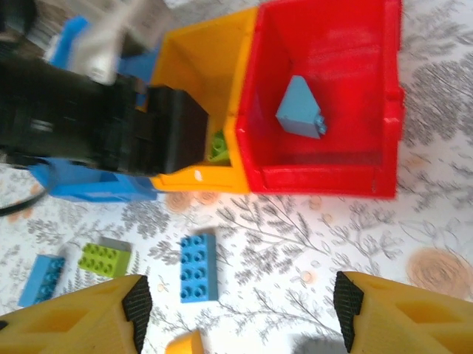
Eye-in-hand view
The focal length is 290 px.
After a horizontal flip of this photo, the lime green brick @ <104, 261> would be on which side of the gripper: left or right?
right

Say someone nudges the red bin @ <341, 43> straight away from the middle of the picture. Would it slide right or left?
right

Suppose the robot wants the lime green brick @ <104, 261> to leave its view as fast as possible. Should it rotate the camera left or right?
right

